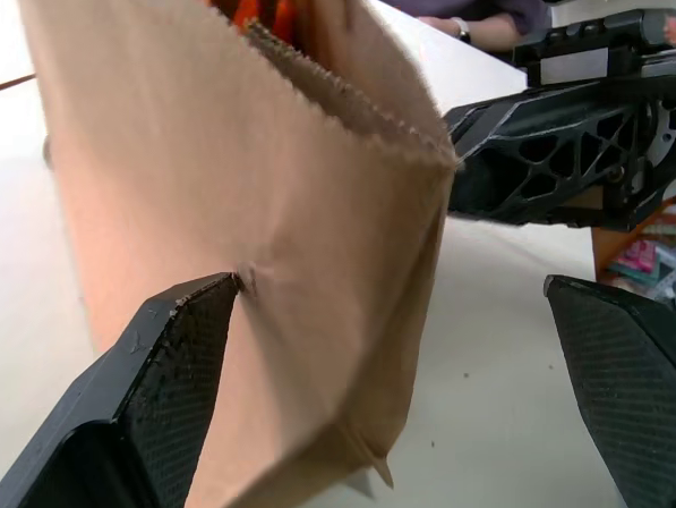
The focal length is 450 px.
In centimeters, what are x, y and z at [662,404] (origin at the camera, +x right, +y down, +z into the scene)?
(4.6, 2.2, 6.2)

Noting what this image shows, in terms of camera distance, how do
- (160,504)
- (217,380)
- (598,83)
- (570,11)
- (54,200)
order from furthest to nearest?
(54,200)
(570,11)
(598,83)
(217,380)
(160,504)

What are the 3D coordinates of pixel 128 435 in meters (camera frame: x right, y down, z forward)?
(-0.027, 0.024, 0.057)

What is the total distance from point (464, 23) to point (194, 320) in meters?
0.97

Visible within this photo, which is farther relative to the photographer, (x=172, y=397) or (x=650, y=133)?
(x=650, y=133)

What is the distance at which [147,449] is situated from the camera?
0.06 meters

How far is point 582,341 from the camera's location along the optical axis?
3.38 inches

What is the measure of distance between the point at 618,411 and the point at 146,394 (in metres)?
0.07

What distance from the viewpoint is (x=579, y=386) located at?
0.09 m

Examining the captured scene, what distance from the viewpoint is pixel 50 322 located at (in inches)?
6.89

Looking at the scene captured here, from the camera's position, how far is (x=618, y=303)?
7.5cm

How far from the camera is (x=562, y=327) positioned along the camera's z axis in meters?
0.09

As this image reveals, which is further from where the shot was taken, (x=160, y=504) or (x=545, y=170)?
(x=545, y=170)

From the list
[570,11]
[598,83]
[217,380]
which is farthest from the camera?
[570,11]

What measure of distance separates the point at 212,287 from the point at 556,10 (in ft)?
0.50

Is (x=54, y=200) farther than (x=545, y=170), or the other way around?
(x=54, y=200)

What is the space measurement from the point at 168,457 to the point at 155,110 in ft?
0.24

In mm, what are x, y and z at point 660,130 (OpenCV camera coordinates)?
(92, -35, 124)

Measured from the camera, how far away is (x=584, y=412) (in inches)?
3.36

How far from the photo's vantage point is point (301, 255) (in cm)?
8.3

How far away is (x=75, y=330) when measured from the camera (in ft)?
0.58

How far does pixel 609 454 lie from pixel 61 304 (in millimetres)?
192
